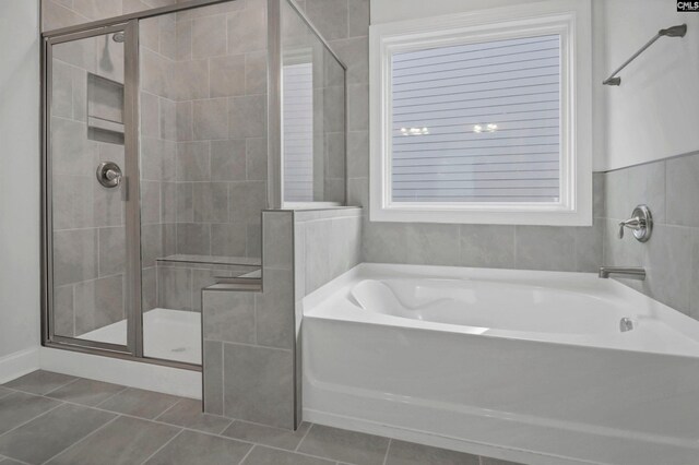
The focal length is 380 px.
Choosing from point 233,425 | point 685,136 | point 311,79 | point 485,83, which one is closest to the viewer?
point 685,136

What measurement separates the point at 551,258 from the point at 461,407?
121 centimetres

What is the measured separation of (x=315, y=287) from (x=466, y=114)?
152cm

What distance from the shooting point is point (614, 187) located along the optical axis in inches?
78.7

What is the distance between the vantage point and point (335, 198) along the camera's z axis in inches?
94.3

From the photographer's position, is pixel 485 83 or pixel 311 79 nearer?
pixel 311 79

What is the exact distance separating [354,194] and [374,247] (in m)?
0.38

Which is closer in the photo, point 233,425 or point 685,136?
point 685,136

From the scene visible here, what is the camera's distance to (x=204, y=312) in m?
1.73

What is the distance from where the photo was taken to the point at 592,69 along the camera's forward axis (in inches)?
83.3

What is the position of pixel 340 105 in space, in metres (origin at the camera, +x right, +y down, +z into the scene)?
(-0.06, -0.83, 2.47)

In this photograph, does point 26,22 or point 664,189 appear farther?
point 26,22

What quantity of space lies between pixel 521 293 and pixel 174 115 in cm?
217

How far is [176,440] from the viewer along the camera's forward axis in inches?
60.4

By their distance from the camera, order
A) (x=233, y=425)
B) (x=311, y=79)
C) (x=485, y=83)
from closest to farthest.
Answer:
(x=233, y=425) < (x=311, y=79) < (x=485, y=83)

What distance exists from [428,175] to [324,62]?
965 mm

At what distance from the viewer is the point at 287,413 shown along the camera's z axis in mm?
1619

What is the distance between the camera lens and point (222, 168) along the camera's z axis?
6.95 ft

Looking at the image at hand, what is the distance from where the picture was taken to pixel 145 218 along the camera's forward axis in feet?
6.68

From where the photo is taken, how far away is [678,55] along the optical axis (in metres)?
1.35

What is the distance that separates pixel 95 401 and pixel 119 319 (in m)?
0.41

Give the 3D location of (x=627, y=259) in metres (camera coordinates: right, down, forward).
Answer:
(1.36, 0.13, 1.85)

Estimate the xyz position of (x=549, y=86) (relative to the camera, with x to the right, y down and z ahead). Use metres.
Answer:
(1.21, -0.88, 2.27)
